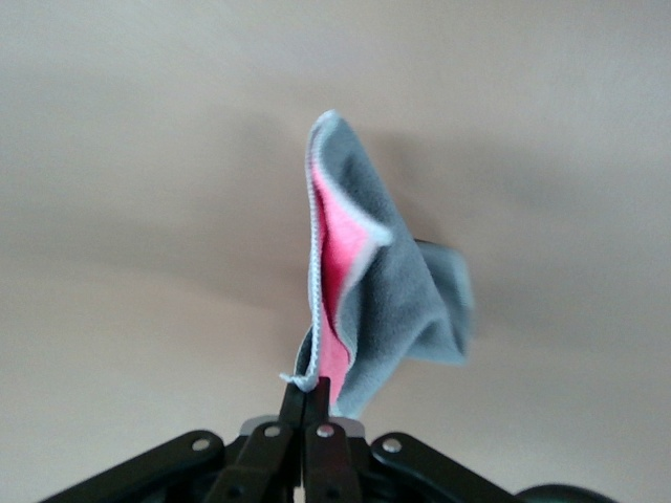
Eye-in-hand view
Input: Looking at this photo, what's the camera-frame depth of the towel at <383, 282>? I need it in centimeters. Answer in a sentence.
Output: The range from the camera to the towel at <383, 282> is 24 centimeters.
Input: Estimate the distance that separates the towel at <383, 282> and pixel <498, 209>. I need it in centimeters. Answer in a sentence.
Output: Pixel <498, 209> lies at a distance from the towel at <383, 282> of about 12 centimeters.
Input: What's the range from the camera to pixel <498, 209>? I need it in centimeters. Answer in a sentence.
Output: From where the picture was taken, pixel <498, 209> is about 30 centimeters away.
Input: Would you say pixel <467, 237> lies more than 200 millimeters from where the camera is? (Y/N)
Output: Y.
